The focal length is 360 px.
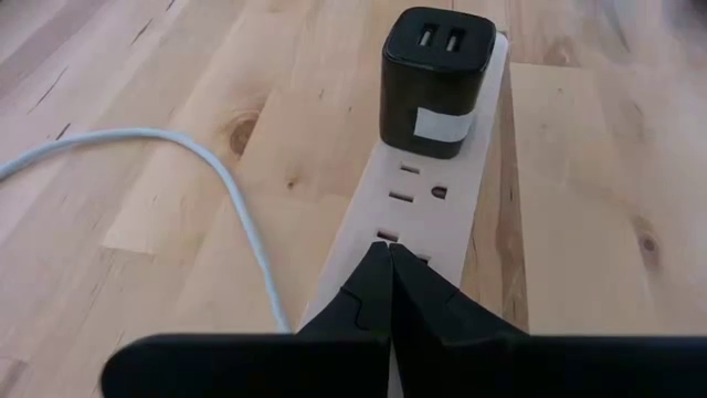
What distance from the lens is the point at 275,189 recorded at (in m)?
0.149

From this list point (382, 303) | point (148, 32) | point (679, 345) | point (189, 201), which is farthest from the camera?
point (148, 32)

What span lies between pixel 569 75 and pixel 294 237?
0.154 meters

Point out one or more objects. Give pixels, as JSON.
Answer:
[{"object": "white power strip", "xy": [425, 205]}, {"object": "black USB charger", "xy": [433, 71]}]

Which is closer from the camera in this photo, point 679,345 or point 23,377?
point 679,345

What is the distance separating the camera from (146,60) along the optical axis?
0.190 m

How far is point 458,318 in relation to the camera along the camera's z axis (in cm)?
6.3

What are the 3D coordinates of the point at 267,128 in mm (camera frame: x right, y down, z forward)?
(-41, -34, 166)

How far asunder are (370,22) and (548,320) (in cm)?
17.6

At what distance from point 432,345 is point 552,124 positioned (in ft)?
0.442

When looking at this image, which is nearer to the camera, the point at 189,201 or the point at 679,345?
the point at 679,345

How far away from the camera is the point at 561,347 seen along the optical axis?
35 millimetres

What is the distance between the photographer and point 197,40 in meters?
0.198

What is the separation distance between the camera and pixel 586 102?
16.5 centimetres

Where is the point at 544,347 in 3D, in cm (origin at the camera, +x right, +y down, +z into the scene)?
(1.8, 1.4, 3.5)

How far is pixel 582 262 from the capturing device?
125mm

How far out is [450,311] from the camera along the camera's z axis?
0.066m

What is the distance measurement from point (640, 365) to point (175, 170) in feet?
0.530
